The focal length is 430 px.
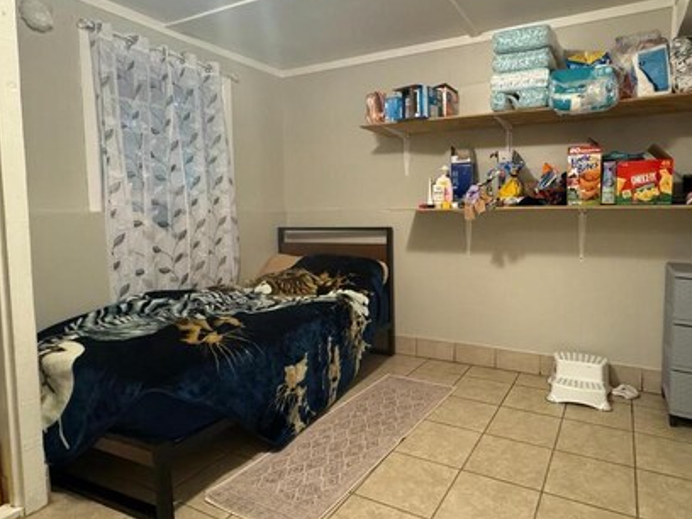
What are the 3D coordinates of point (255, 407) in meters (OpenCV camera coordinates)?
(-0.35, 0.60, 1.83)

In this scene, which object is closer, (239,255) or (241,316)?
(241,316)

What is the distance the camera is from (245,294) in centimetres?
274

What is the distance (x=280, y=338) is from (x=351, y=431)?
1.95ft

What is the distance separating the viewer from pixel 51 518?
66.9 inches

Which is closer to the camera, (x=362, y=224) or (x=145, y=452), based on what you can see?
(x=145, y=452)

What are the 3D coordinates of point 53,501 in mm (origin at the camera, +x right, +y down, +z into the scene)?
(-1061, 893, 1790)

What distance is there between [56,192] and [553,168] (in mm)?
2667

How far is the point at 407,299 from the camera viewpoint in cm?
313

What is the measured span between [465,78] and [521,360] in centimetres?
189

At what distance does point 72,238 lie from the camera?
2380mm

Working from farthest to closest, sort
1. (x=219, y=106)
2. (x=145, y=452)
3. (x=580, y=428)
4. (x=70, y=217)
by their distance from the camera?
(x=219, y=106) → (x=70, y=217) → (x=580, y=428) → (x=145, y=452)

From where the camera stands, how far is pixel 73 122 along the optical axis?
2372 millimetres

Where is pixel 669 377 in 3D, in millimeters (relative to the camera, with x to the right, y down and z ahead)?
(1608, 586, 1937)

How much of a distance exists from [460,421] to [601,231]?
1.37 metres

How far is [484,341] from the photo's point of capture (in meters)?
2.84

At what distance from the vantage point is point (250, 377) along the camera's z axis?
70.9 inches

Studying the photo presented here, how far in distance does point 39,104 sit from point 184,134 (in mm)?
696

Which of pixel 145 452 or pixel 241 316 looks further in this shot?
pixel 241 316

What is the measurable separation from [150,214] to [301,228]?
3.82ft

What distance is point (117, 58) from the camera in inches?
97.2

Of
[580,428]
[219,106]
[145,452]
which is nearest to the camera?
[145,452]

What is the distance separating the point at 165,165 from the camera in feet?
8.77
